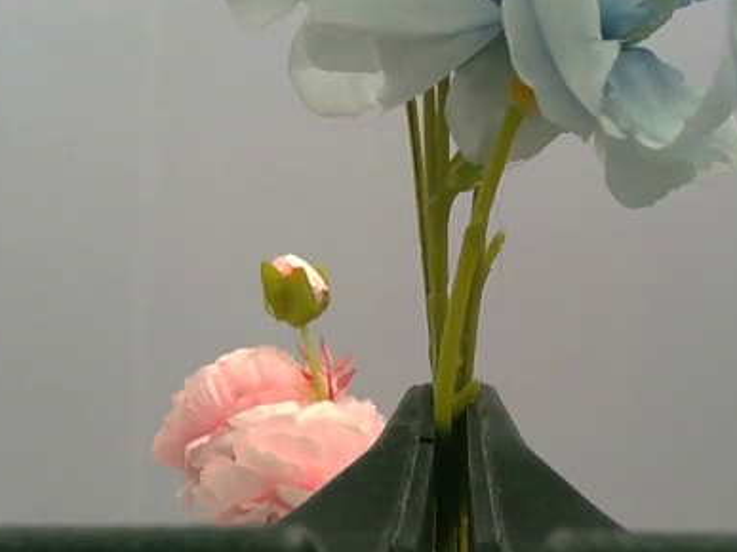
Question: quick q: the surface at (204, 107) farther from cam than the surface at (478, 469)?
Answer: Yep.

Question: Quick one: the surface at (98, 480) or the surface at (387, 75), which is farther out from the camera?
Answer: The surface at (98, 480).

Question: How much farther from the viewer is the surface at (170, 181) than the surface at (539, 358)?
Answer: 5.2 inches.

Question: Range to the surface at (265, 162)?
Answer: 25.7 inches.

Question: I want to know how far the surface at (170, 181) is from the surface at (204, 107).
Answer: 2.8 inches.

Question: Give the 3D distance separating the surface at (265, 162) and the surface at (478, 469).
Answer: 22.7 inches.

Question: The surface at (539, 358) to the surface at (98, 480), how far?
Answer: 16.1 inches.

